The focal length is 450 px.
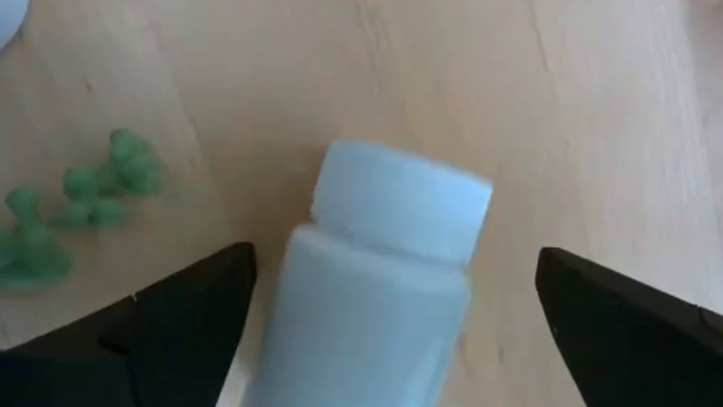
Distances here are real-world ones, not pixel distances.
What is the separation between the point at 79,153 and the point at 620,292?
112mm

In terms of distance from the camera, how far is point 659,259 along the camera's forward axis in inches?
5.58

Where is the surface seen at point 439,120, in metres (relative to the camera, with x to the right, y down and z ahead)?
(0.020, -0.022, 0.116)

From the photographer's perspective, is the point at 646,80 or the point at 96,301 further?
the point at 646,80

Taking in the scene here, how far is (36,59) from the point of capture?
91 mm

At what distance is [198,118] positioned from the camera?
10.0 cm

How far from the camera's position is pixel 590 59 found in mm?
125

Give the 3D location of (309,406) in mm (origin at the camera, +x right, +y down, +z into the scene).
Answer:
(-10, 39, 87)

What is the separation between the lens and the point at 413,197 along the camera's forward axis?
0.281ft

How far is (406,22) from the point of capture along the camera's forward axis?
11.0cm

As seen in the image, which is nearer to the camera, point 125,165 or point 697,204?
point 125,165

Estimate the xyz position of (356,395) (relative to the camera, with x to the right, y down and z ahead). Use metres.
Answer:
(-0.001, 0.037, 0.086)

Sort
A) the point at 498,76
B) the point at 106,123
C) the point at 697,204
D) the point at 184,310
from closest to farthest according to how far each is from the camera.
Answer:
the point at 184,310 → the point at 106,123 → the point at 498,76 → the point at 697,204

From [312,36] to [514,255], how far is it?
3.17 inches

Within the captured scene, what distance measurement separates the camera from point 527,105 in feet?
0.400

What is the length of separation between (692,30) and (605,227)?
0.064 meters

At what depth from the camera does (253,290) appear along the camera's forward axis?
11.0cm

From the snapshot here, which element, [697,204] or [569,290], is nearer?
[569,290]

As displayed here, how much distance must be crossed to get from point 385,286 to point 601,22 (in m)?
0.100

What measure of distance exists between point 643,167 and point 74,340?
0.148 m

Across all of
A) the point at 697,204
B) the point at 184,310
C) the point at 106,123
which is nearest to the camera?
the point at 184,310

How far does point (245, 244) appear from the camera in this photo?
10.7cm

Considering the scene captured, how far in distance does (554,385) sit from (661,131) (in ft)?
0.272
